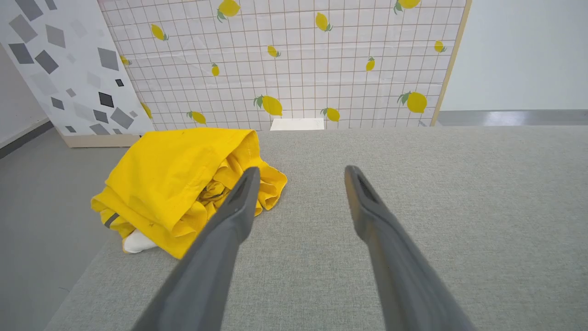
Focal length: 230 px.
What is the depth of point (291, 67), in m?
0.868
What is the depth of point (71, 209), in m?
0.863
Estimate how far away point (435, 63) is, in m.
0.821
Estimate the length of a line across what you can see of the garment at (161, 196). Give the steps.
True size ≈ 20.1 cm
Opposite edges: (106, 227), (258, 143)
Size in the image = √((258 − 106)² + (227 − 143)²) = 174 px
